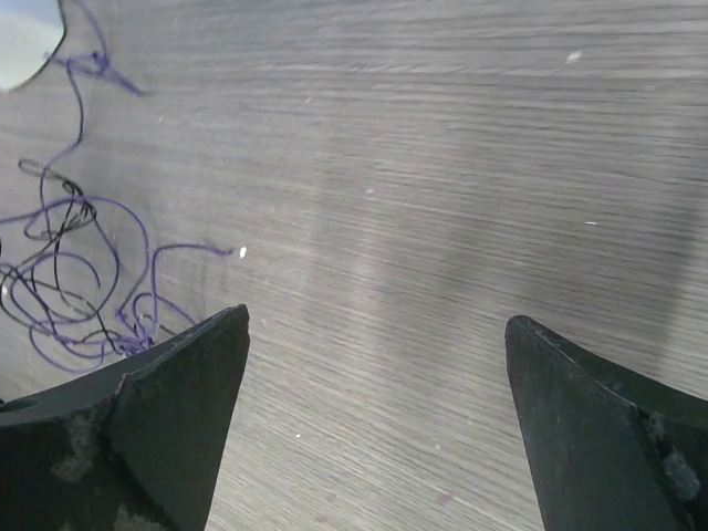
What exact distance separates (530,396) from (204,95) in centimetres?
22.1

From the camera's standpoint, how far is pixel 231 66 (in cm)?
24.3

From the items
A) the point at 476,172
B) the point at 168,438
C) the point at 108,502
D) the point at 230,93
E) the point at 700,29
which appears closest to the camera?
the point at 108,502

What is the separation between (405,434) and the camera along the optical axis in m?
0.206

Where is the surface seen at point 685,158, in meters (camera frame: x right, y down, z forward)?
(0.103, -0.033, 0.141)

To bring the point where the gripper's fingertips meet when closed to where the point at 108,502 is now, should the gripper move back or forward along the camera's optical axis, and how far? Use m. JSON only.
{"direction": "back", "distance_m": 0.071}

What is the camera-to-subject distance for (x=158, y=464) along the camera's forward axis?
9.4 centimetres

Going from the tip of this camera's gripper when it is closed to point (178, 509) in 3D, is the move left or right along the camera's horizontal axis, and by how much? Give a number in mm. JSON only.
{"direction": "left", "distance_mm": 44}

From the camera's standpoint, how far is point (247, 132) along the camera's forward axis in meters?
0.241

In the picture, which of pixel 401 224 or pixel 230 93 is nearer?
pixel 401 224

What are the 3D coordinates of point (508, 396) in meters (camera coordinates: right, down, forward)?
(0.059, 0.050, 0.179)

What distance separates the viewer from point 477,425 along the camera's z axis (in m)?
0.187

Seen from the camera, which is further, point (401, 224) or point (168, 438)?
point (401, 224)

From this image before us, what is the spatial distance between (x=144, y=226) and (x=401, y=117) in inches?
7.07

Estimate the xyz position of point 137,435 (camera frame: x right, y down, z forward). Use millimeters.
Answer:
(-38, 30, 87)

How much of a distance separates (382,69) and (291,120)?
0.051 metres

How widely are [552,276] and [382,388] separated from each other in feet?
0.291

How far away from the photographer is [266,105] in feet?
0.764

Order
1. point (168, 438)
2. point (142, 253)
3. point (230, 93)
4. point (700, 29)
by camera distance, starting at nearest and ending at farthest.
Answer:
point (168, 438) → point (700, 29) → point (230, 93) → point (142, 253)

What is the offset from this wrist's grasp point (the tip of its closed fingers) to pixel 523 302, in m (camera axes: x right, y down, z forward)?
(0.056, -0.004, 0.023)

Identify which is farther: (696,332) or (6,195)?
(6,195)

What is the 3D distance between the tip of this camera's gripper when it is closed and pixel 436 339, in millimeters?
54

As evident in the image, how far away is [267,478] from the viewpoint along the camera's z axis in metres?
0.255

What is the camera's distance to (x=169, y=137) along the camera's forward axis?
0.898 feet

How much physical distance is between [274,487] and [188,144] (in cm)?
18.9

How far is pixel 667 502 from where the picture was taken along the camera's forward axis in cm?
6.2

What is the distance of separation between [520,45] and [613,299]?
0.094 metres
